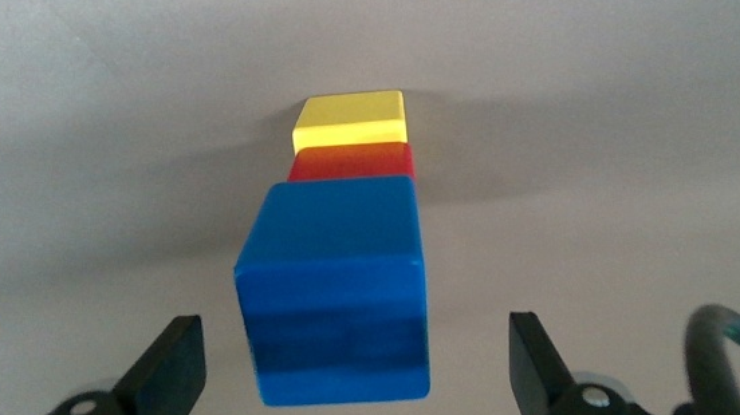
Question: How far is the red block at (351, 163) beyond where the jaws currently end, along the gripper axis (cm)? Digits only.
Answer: 5.1

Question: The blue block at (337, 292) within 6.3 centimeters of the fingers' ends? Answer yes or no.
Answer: yes

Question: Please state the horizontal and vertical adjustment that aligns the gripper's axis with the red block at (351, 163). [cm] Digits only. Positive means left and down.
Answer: [0.4, -4.2]

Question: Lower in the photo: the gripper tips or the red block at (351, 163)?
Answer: the gripper tips

